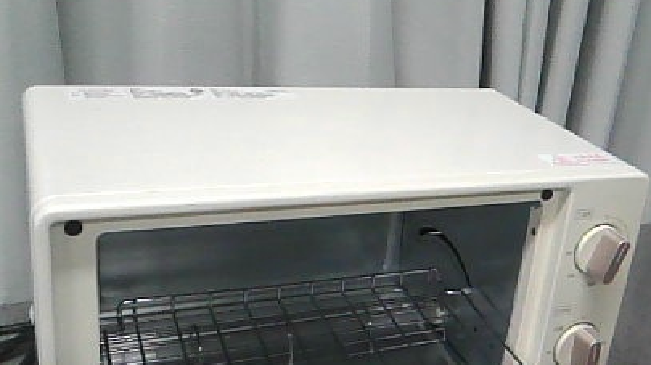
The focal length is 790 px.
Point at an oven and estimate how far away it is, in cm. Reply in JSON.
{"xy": [251, 250], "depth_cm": 62.7}
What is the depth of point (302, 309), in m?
0.625
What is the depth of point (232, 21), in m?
0.657
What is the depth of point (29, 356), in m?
0.566
